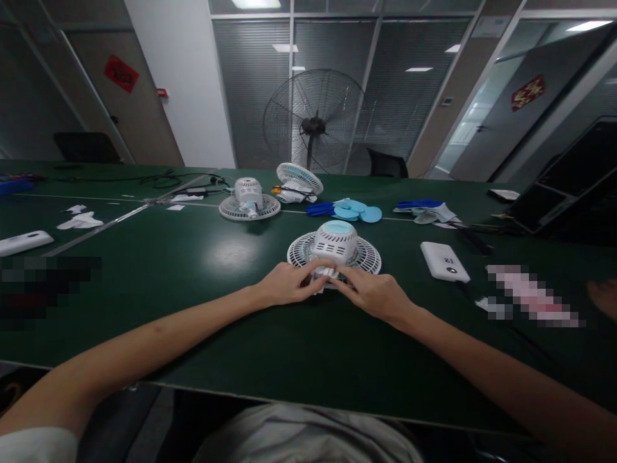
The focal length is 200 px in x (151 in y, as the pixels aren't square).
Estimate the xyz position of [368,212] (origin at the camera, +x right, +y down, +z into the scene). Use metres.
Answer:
(0.209, -0.090, 0.725)

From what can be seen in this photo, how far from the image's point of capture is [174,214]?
695 mm

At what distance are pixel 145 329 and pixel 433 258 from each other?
1.962 feet

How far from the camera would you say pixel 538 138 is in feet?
9.773

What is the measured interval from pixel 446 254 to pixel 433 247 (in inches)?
1.39

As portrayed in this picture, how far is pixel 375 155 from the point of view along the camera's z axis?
161.7 cm

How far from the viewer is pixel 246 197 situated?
2.007ft

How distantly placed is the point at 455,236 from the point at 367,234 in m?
0.284

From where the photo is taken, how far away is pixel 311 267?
358 mm

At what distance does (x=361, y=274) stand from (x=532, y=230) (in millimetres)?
794

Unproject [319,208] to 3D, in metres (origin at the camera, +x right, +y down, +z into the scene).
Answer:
(0.039, -0.115, 0.738)

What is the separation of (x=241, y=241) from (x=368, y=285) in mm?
483

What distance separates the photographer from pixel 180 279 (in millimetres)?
728

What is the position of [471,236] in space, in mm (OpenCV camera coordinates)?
(516, 21, 681)

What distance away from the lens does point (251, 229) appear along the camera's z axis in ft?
2.077

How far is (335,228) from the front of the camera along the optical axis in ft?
1.313

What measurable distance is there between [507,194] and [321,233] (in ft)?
3.974

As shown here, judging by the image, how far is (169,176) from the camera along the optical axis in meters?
1.021
